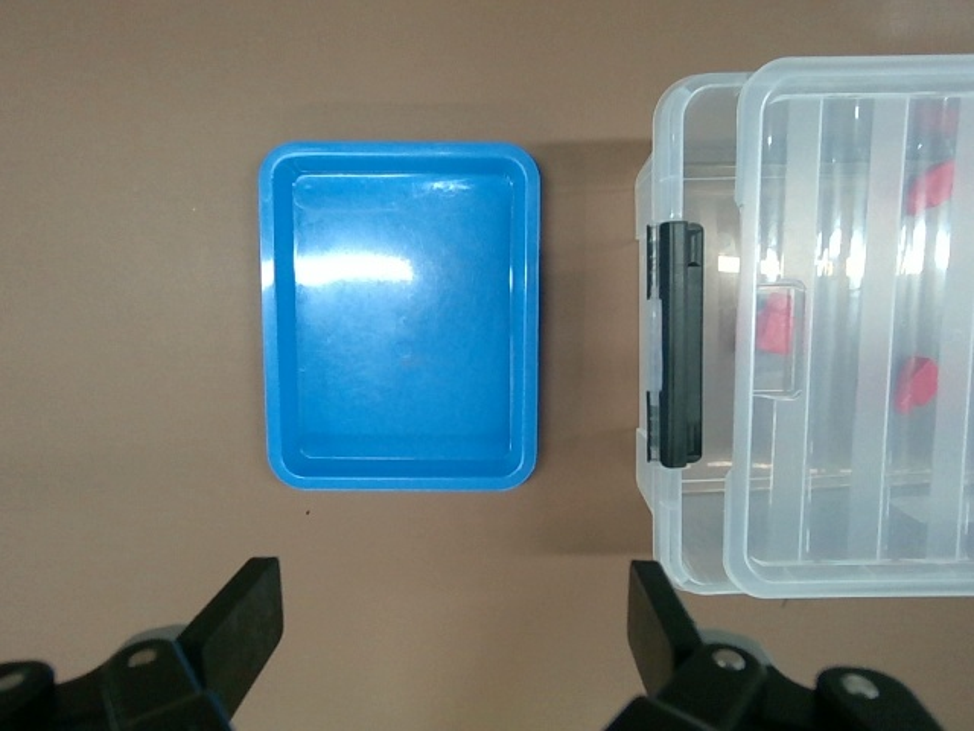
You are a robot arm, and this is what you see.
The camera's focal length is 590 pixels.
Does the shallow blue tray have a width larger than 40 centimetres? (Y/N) N.
